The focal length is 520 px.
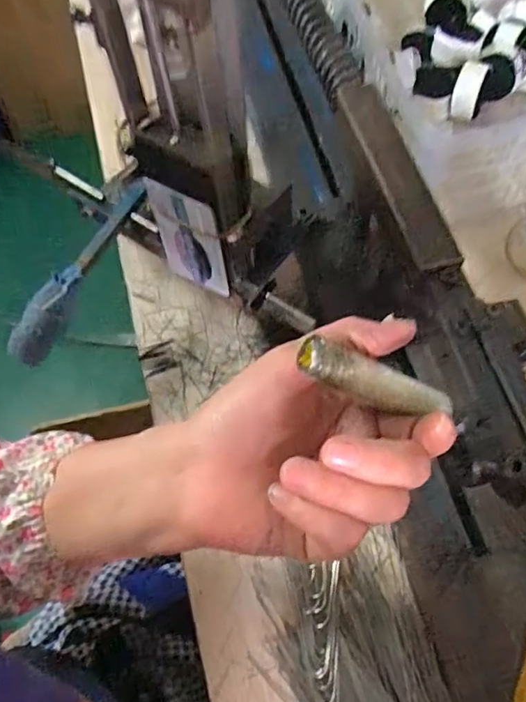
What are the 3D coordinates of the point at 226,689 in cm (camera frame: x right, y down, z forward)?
(-2.6, 24.0, 34.5)

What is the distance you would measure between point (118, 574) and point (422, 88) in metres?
0.573

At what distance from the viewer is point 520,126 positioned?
1.458 ft

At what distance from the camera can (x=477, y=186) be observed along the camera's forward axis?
1.589ft

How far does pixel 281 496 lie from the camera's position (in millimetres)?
211

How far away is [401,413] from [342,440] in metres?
0.051

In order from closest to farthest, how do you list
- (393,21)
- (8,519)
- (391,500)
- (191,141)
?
(391,500), (8,519), (191,141), (393,21)

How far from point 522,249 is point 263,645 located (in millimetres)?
419

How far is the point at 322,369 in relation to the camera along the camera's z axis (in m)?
0.217

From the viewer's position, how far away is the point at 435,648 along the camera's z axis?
33.4 centimetres

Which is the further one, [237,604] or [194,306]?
[194,306]

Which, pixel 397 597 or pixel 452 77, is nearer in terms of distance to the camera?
pixel 397 597

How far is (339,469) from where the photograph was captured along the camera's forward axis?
0.197 m

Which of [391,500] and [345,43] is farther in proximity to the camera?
[345,43]

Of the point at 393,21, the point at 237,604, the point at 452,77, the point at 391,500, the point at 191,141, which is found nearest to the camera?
the point at 391,500

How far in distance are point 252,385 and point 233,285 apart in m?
0.200

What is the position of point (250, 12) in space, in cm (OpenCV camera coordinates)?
(-1.0, -47.4, 82.6)

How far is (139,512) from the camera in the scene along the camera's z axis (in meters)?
0.237

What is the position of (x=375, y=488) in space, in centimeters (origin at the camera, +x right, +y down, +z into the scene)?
(4.5, 5.5, 19.9)

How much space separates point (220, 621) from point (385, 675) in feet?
0.409

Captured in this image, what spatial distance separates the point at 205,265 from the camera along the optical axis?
0.404 metres

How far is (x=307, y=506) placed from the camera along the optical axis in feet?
0.665

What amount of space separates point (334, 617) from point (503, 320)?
0.768 ft
